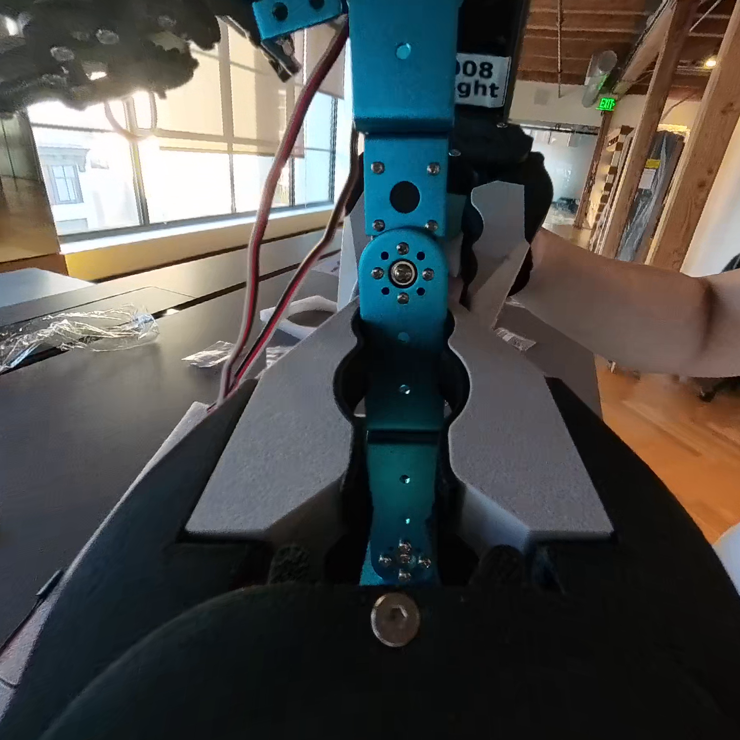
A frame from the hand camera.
Next: the surface at (x=105, y=170) or the surface at (x=427, y=216), which is closer to the camera?
A: the surface at (x=105, y=170) B: the surface at (x=427, y=216)
Answer: B
How far is the surface at (x=133, y=162) from where the picture was taken?
A: 148 in B: 82 in
Answer: A
Could you tell me how far apart the surface at (x=427, y=216) and the surface at (x=133, y=162) really are?
A: 182 in B: 269 in C: 397 in
Answer: A
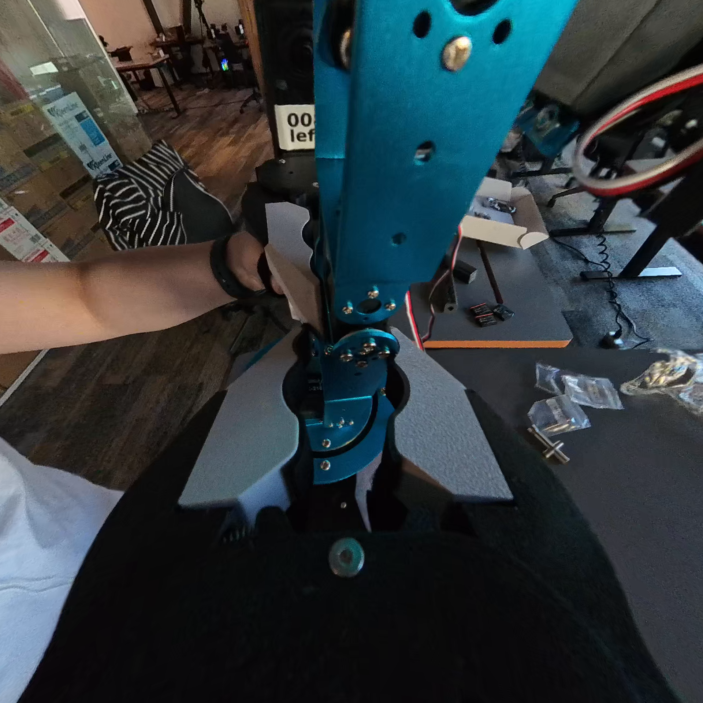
Next: the surface at (x=60, y=1) or the surface at (x=107, y=87), which is closer to the camera?
A: the surface at (x=60, y=1) B: the surface at (x=107, y=87)
Answer: A
How far is the surface at (x=670, y=399) from where the picture was taken?
A: 14 in B: 22 in C: 8 in D: 37 in
Answer: A
Could you tell me how far apart the surface at (x=86, y=371) and the surface at (x=107, y=87) really are?
A: 100 in B: 332 in C: 605 in D: 183 in
Answer: A
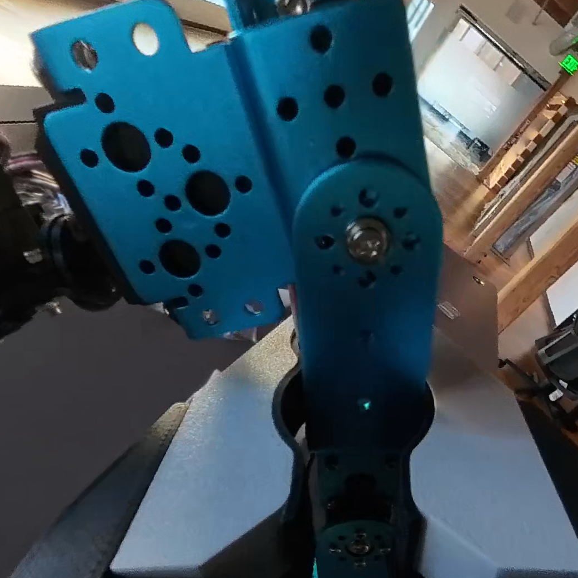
Next: the surface at (x=429, y=191) or the surface at (x=494, y=345), which is closer to the camera?
A: the surface at (x=494, y=345) B: the surface at (x=429, y=191)
Answer: B
How far is the surface at (x=13, y=58) from where the picture was taken?
A: 25 in B: 55 in C: 119 in
Answer: C
Could you tell me how far apart the surface at (x=421, y=162) and the surface at (x=13, y=58) really are?
A: 37 in B: 72 in C: 139 in
Answer: C
